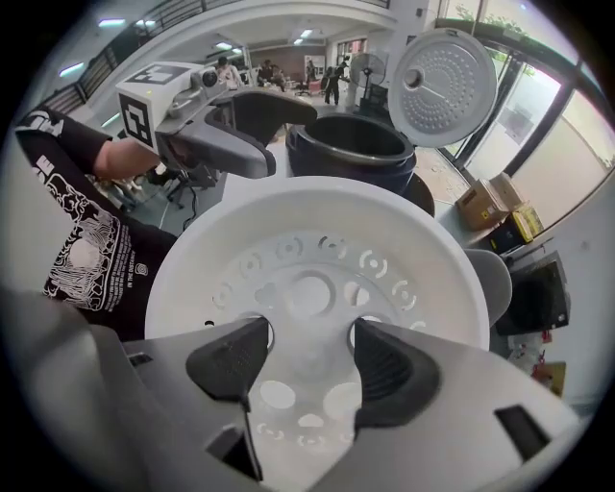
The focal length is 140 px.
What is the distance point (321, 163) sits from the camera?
0.693 ft

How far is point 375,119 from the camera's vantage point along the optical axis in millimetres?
271

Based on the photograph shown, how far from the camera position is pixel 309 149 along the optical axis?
210mm

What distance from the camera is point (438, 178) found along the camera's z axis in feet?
5.526

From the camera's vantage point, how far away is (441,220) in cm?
136.6

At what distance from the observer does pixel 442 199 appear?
1.496 metres

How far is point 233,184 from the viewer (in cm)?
48.7

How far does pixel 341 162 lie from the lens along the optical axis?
198 mm

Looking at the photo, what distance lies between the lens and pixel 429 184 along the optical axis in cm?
159.5
